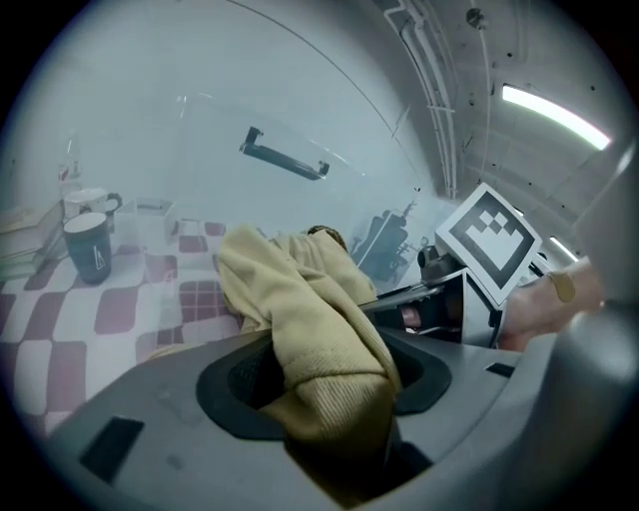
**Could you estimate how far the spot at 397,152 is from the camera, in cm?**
That's 184.2 centimeters.

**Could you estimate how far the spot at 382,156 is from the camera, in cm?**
That's 170.5 centimeters.

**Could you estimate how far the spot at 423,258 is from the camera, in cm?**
That's 14.1 centimeters.

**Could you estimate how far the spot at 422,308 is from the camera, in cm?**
That's 10.0 centimeters.

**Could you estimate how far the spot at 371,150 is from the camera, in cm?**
That's 154.4 centimeters.

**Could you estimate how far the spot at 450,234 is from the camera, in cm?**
That's 8.4 centimeters.

